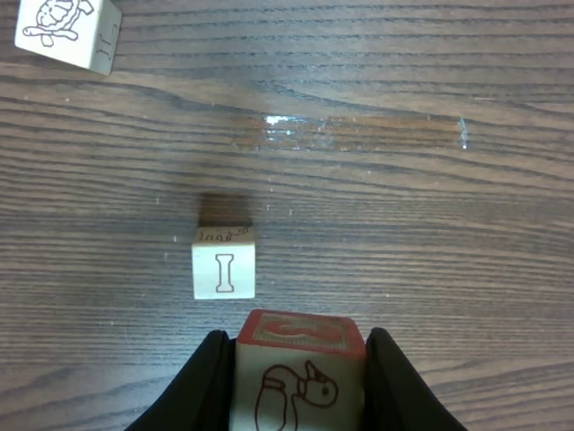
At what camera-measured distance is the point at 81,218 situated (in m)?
0.205

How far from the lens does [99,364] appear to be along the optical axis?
22.5 centimetres

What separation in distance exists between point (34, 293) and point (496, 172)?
0.270 meters

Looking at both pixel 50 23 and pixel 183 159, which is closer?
pixel 50 23

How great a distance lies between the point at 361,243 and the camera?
0.743ft

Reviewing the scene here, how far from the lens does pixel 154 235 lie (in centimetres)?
21.1

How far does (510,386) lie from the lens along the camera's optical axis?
10.36 inches

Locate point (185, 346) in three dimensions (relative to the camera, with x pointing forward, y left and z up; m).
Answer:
(0.229, 0.060, -0.078)

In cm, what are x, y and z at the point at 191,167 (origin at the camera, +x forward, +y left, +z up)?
(20.6, 5.0, 2.6)

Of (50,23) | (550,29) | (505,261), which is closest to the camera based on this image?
(50,23)

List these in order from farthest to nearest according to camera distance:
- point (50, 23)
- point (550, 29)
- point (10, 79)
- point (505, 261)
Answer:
point (505, 261) → point (550, 29) → point (10, 79) → point (50, 23)

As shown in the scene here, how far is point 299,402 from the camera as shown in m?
0.081

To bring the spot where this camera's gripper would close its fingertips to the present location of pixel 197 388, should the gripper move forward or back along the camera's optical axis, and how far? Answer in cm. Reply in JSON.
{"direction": "back", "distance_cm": 3.0}

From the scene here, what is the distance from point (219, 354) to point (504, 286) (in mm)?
225

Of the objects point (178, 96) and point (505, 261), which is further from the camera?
point (505, 261)

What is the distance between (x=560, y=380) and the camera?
26.7 centimetres

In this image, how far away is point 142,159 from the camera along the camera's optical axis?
20.2 cm

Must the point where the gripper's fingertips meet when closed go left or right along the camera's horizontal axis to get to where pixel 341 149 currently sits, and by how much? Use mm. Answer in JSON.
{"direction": "right", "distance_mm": 31}

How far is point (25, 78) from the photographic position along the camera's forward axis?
186mm

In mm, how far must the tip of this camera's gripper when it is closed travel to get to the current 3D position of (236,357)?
16

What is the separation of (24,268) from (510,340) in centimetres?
29.8

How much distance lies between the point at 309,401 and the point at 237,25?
6.92 inches

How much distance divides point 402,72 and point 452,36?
0.033m

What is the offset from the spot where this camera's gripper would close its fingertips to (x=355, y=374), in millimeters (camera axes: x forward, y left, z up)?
(-14, -15, 1)

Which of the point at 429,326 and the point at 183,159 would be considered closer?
the point at 183,159

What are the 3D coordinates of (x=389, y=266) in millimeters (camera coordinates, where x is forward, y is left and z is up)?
(232, -61, -30)

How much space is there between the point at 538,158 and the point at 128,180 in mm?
233
